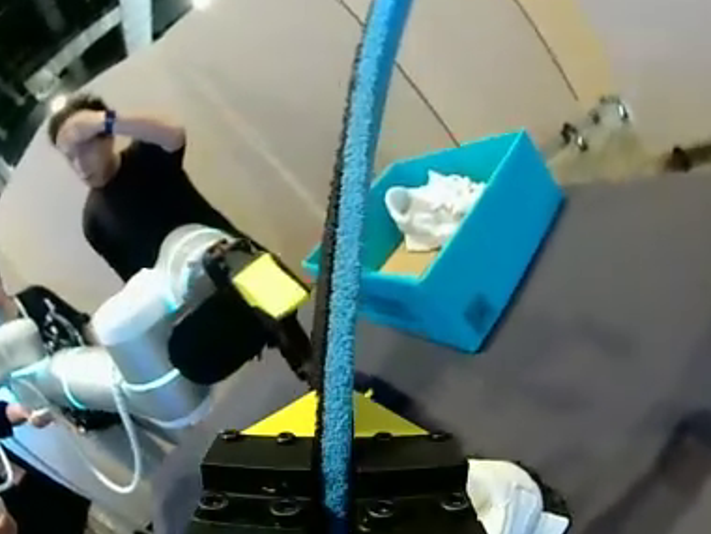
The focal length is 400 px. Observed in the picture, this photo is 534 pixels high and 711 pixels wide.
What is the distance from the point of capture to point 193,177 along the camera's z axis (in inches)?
64.48

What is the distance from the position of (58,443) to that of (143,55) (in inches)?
77.35

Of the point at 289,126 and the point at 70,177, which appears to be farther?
the point at 289,126

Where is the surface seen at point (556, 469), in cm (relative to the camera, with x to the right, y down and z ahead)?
(19.2, 19.3, 30.4)

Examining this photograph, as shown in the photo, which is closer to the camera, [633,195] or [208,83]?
[633,195]

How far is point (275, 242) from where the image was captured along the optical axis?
6.127 feet

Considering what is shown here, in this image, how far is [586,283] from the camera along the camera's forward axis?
0.436m

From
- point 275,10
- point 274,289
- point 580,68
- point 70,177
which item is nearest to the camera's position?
point 274,289

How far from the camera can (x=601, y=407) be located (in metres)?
0.315

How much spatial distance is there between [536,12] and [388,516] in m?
2.416

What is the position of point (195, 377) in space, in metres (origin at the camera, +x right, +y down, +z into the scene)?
(-0.129, 0.091, 0.293)

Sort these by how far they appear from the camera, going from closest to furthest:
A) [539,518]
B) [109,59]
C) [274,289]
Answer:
[274,289] < [539,518] < [109,59]

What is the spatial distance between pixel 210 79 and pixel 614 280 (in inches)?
72.50

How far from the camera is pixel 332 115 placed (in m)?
1.849

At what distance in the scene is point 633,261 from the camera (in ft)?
1.309

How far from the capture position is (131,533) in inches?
66.45

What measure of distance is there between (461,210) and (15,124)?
6.340 meters

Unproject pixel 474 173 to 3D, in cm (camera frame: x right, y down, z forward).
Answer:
(20.9, -16.2, 65.5)

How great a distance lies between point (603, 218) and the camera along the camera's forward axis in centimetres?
48.3

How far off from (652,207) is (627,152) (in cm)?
167.2

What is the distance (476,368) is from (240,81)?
1.732 meters

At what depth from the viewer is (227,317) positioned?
0.983 feet
